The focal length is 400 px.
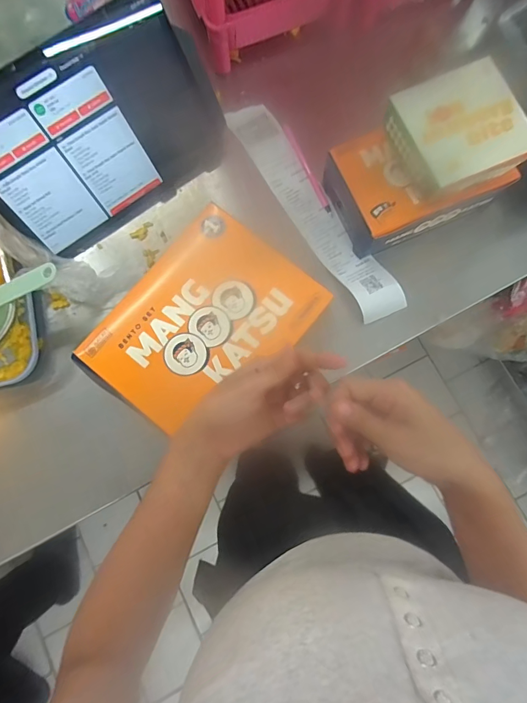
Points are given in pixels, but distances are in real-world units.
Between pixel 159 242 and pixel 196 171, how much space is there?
0.10 metres

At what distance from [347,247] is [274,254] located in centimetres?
10.0

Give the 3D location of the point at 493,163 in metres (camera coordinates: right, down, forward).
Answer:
(0.219, -0.180, 0.379)

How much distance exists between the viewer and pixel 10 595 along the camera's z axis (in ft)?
2.76

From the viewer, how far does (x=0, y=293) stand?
39.2 centimetres

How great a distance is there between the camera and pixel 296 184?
48.1 cm

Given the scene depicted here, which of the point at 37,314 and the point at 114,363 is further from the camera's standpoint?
the point at 37,314

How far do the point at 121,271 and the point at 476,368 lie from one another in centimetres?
107.1

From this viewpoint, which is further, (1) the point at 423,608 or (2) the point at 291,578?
(2) the point at 291,578

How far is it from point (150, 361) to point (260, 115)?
1.112 feet

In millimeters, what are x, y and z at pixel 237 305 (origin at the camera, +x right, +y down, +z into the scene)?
(-27, -48, 414)

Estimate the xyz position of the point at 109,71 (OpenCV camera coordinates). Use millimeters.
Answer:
(-153, -277, 393)

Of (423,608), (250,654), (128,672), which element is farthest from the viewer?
(128,672)

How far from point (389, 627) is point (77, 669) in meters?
0.23

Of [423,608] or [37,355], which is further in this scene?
[37,355]

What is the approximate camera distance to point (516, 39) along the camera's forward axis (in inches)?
16.18

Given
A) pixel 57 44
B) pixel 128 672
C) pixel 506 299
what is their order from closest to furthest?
1. pixel 128 672
2. pixel 57 44
3. pixel 506 299

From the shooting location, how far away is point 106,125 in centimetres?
41.8

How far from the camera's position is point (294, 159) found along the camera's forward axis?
48.6 cm

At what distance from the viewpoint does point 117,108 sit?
0.41 metres

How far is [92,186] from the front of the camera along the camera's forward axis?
43.9cm

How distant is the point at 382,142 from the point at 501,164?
11.8 centimetres

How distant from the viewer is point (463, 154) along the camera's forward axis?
378mm
